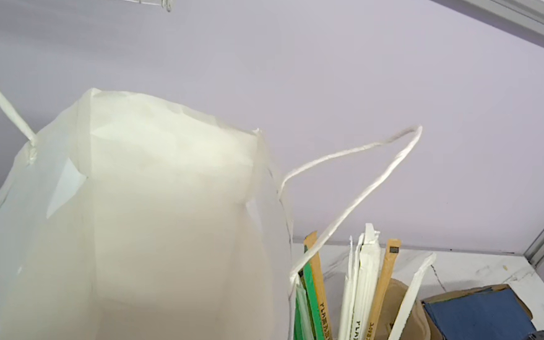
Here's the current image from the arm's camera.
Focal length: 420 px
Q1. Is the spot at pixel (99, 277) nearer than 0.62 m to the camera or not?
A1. Yes.

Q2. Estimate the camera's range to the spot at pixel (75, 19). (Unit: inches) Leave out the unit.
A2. 18.5

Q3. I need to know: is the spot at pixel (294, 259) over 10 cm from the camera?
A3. Yes.

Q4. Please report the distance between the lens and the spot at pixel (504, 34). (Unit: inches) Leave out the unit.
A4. 21.6

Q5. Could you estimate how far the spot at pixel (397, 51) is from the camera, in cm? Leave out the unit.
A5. 53.7

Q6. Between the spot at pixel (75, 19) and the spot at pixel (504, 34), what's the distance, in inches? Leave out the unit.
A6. 19.8

